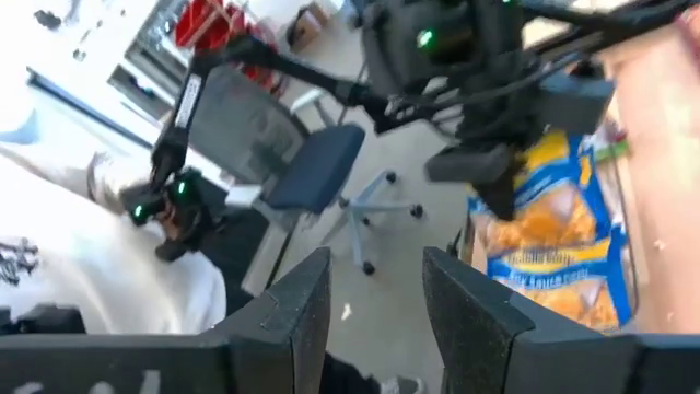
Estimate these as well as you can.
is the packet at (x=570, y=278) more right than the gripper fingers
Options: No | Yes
Yes
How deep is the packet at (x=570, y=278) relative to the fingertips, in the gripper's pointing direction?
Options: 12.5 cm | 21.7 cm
21.7 cm
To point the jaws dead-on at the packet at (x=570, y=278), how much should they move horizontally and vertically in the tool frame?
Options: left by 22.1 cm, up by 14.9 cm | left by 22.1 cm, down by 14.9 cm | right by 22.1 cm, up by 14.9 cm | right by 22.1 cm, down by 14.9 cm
right by 22.1 cm, down by 14.9 cm
